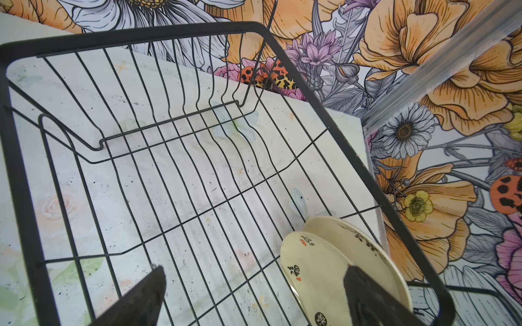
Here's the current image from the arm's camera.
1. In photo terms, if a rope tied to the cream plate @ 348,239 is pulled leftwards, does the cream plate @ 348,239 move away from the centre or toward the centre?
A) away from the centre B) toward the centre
B
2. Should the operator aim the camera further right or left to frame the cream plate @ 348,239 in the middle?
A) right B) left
A
